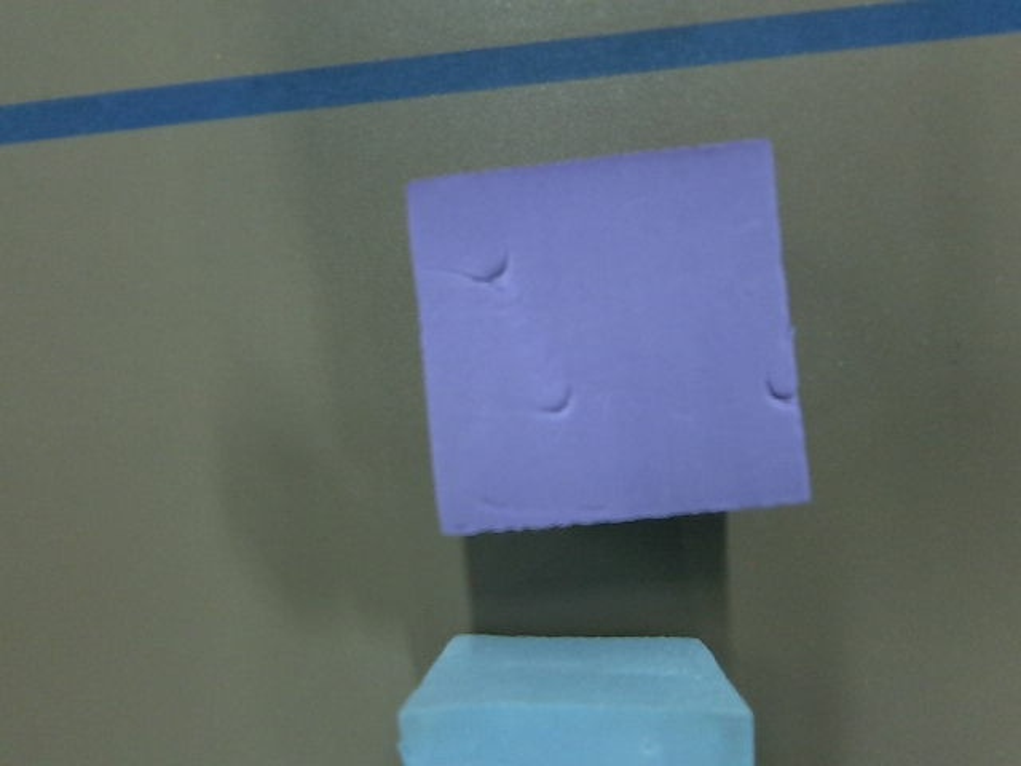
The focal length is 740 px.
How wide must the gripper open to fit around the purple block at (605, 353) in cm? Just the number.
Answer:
6
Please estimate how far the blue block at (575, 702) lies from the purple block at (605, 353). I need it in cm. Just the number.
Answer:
6
